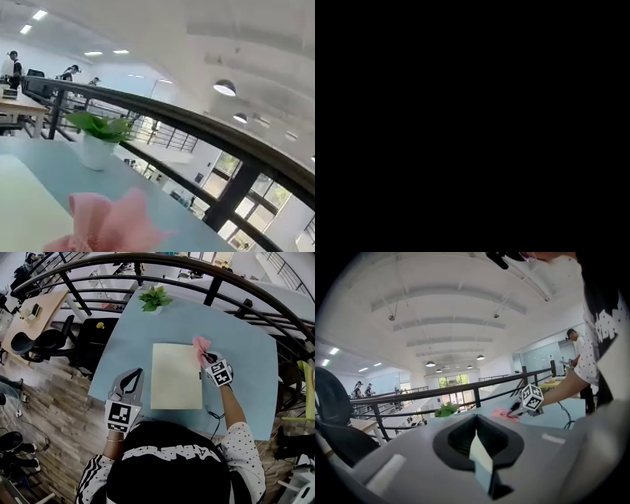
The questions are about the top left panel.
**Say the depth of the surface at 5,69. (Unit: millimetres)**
Depth: 1314 millimetres.

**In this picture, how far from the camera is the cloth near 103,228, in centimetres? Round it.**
10 centimetres from the camera.

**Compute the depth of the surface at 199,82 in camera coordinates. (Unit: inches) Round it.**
253 inches.

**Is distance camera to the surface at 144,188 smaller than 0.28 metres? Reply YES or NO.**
NO.

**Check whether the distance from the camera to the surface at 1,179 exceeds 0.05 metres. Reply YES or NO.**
YES.

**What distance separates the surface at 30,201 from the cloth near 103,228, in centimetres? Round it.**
Around 11 centimetres, point to point.

